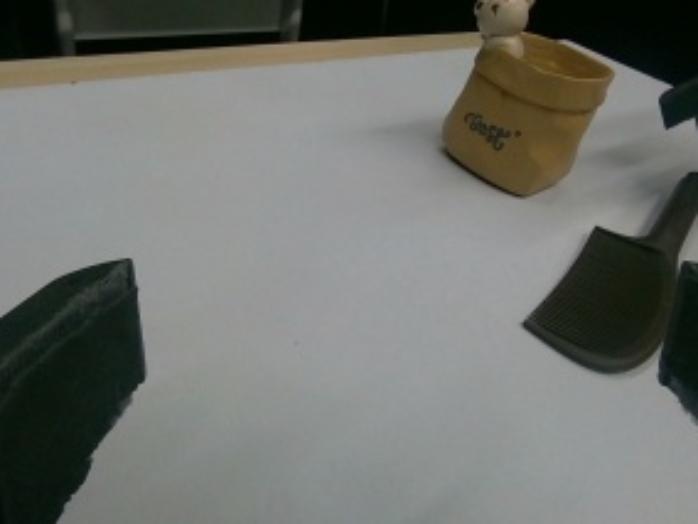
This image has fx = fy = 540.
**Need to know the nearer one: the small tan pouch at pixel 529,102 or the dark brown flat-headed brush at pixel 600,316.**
The dark brown flat-headed brush

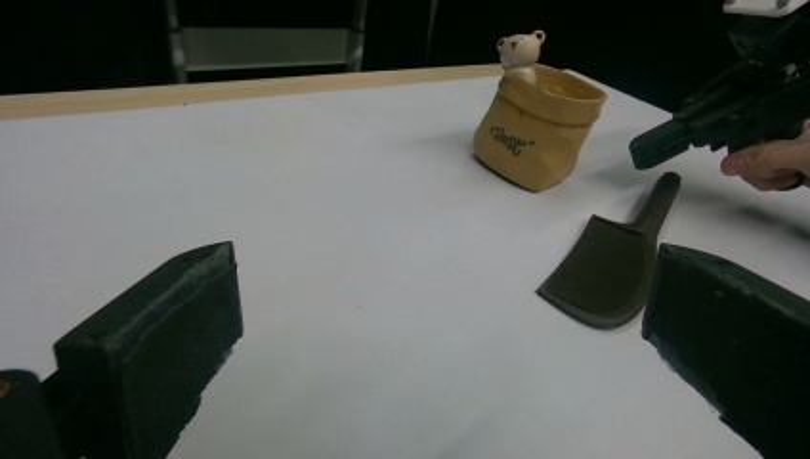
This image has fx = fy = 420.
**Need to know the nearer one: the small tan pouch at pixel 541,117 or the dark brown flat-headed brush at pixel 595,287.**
The dark brown flat-headed brush

